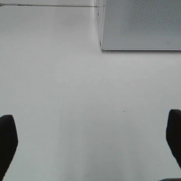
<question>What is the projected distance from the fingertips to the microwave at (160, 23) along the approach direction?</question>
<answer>39.3 cm</answer>
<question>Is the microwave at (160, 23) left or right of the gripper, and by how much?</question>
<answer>17.0 cm right</answer>
